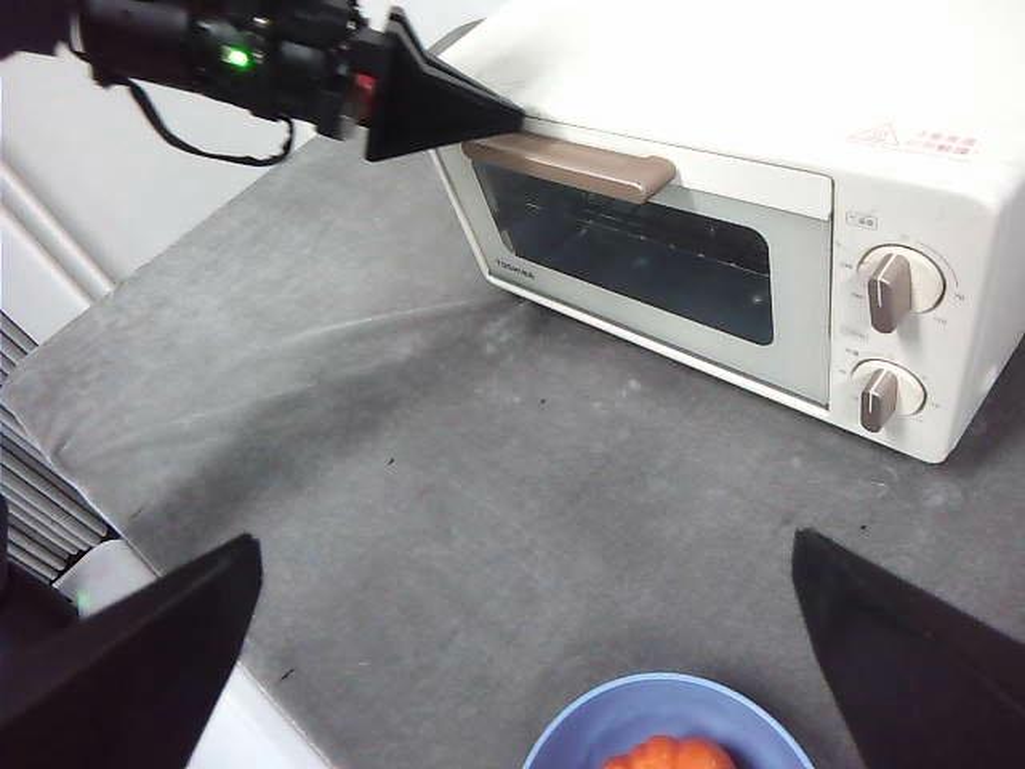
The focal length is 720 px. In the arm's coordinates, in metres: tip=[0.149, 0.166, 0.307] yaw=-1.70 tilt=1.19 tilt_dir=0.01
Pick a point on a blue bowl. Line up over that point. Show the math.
Blue bowl: at (635, 708)
Spot straight below the gripper: below the picture
Offset right in the picture ≈ -0.028 m
Offset up in the picture ≈ 0.069 m
Picture right, in the arm's axes = (cos(yaw), sin(yaw)) = (cos(-1.70), sin(-1.70)) = (-0.129, -0.992)
Picture up, in the arm's axes = (-sin(yaw), cos(yaw)) = (0.992, -0.129)
Move = offset right * picture right + offset up * picture up = -0.028 * (-0.129, -0.992) + 0.069 * (0.992, -0.129) = (0.072, 0.019) m
Goal = tip + move = (0.149, 0.166) + (0.072, 0.019) = (0.221, 0.185) m
Distance to move = sqrt(0.072^2 + 0.019^2) = 0.074 m
Lined up before the move (within 0.02 m)? 0.074 >= 0.02, so no
